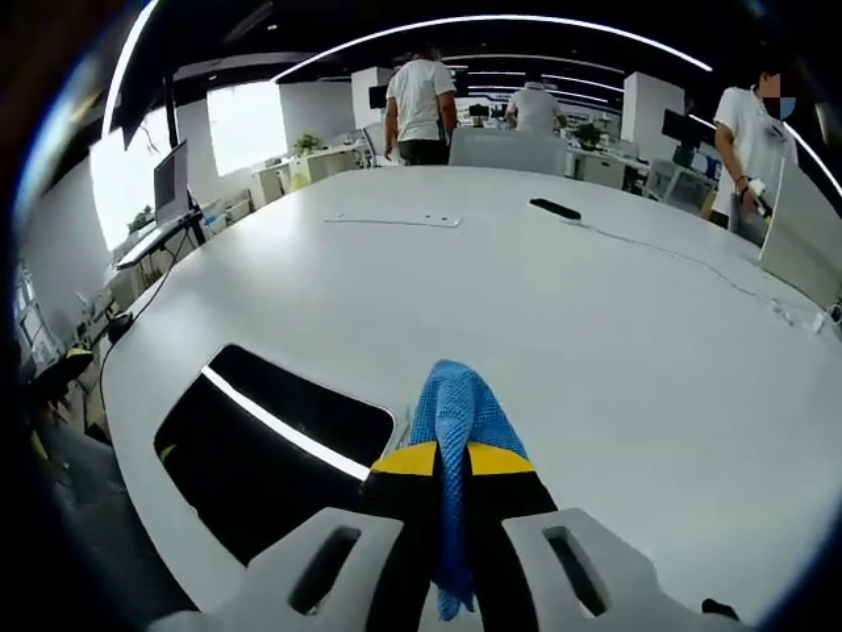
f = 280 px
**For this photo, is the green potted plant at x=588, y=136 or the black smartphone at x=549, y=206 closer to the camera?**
black smartphone

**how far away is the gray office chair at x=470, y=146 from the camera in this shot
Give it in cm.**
89.3

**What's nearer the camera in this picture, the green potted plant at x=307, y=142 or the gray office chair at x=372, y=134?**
gray office chair

